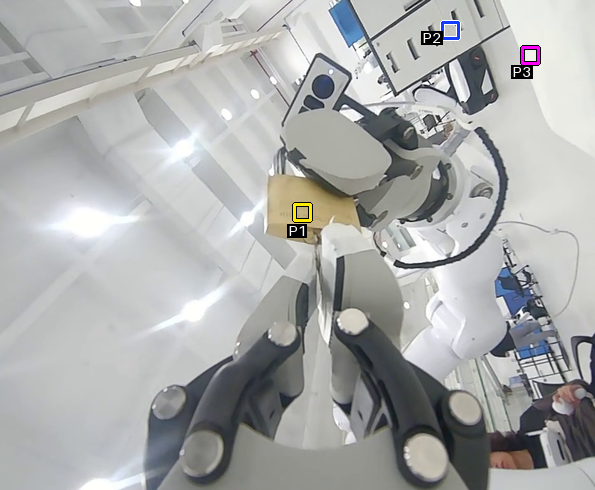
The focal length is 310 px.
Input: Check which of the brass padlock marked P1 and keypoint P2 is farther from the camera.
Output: keypoint P2
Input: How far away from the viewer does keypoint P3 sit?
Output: ~41.4 centimeters
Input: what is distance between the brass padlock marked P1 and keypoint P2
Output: ~243.6 centimeters
